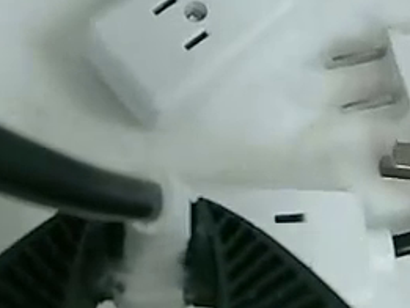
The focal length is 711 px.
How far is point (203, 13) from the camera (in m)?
0.175
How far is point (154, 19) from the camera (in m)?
0.173
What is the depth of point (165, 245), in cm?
12.3
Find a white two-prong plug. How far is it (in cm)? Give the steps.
Position in the image: (148, 281)
Edge pixels: (123, 249), (185, 251)
Apparent size = sqrt((185 - 123)^2 + (251 - 249)^2) = 62 px
Physical size ≈ 1.1 cm
Distance = focal length * physical size / apparent size = 711 * 1.1 / 62 = 12.6 cm
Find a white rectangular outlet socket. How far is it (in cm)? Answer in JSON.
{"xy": [187, 29], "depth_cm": 17.3}
